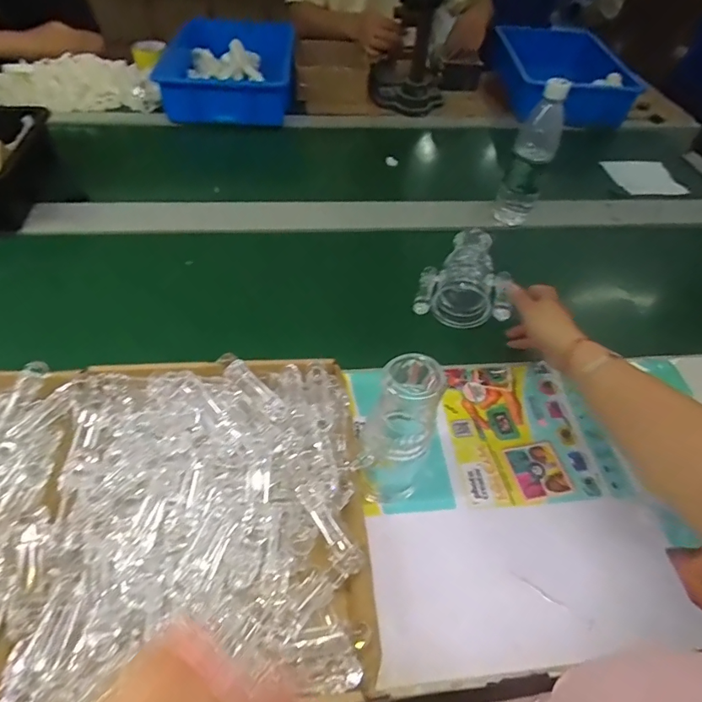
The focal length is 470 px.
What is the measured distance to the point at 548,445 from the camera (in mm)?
554

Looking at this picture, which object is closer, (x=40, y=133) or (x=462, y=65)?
(x=40, y=133)

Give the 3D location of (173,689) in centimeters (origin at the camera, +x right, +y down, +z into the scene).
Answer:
(-6.1, 11.7, 16.3)

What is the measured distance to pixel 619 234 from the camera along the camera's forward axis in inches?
33.89

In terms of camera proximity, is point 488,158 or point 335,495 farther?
point 488,158

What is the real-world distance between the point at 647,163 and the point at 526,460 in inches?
34.45

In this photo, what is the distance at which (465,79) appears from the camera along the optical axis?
1105 mm

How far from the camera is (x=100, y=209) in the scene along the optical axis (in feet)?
2.601

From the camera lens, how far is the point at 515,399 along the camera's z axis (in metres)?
0.587

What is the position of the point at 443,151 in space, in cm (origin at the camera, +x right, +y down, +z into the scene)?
(23.6, -51.0, 120.4)

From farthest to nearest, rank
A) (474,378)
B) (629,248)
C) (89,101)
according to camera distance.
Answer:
(89,101) → (629,248) → (474,378)

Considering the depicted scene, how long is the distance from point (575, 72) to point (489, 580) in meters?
1.327

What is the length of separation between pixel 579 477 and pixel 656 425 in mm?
118

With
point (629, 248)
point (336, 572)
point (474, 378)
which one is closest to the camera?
point (336, 572)

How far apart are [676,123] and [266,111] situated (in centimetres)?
102.0

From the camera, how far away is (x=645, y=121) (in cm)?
119.2

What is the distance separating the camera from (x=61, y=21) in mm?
1152

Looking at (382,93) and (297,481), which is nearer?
(297,481)

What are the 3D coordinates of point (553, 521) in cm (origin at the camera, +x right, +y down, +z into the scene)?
(21.3, 18.0, 49.7)

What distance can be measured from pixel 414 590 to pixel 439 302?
0.384m

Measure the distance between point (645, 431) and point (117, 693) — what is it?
0.463 meters

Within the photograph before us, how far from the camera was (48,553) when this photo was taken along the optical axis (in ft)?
1.261

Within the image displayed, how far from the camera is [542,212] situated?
0.841 metres
